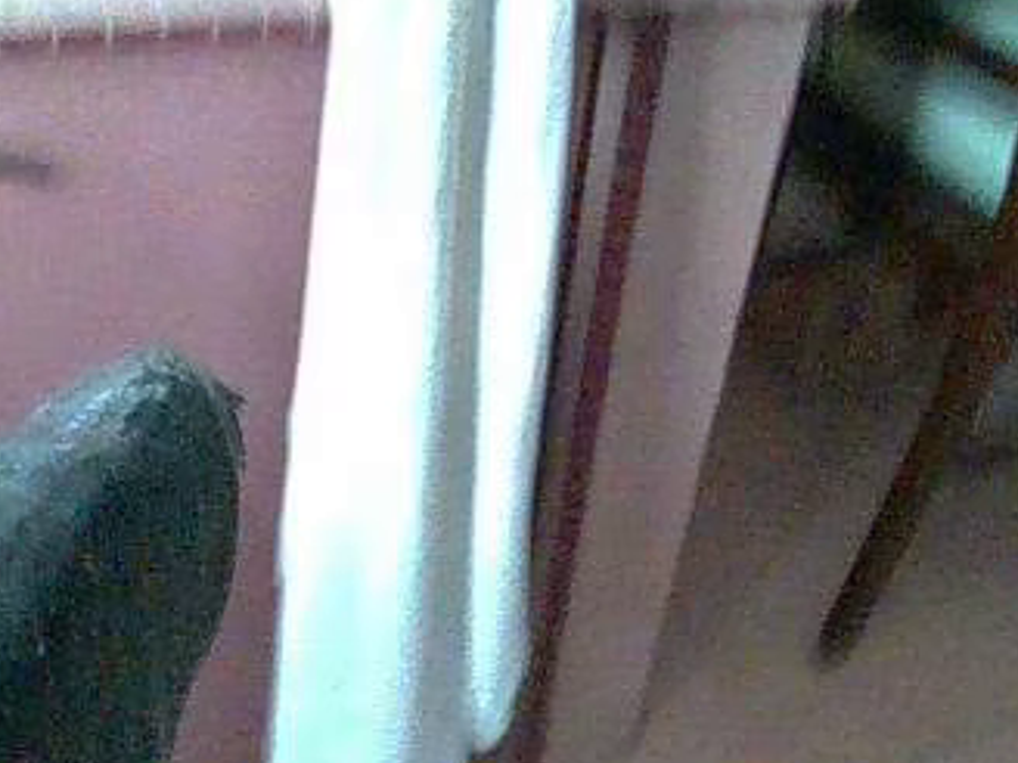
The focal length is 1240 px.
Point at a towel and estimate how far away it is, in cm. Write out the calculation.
Location: (417, 392)
Edges: (308, 273), (549, 293)
Size in pixels = sqrt((549 - 308)^2 + (293 - 273)^2) = 242 px
Real size ≈ 10.8 cm
Depth = focal length * real size / size in pixels = 1240 * 10.8 / 242 = 55.3 cm
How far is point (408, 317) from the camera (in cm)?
55.3
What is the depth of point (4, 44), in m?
0.471
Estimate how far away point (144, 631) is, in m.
0.079
